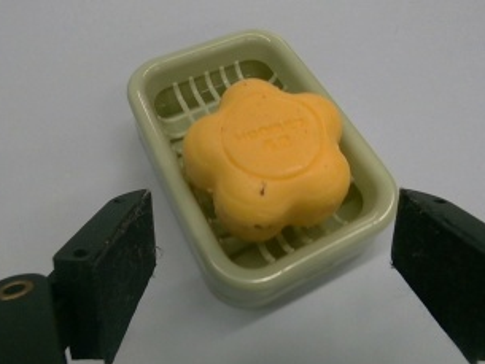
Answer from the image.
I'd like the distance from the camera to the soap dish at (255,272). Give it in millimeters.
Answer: Looks like 123 mm.
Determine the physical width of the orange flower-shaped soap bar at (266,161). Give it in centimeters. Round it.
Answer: Roughly 6 cm.
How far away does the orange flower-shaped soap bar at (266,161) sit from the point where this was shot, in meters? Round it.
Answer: It's about 0.13 m away.
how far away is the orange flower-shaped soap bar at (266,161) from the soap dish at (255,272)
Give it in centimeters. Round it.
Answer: Just about 4 cm.
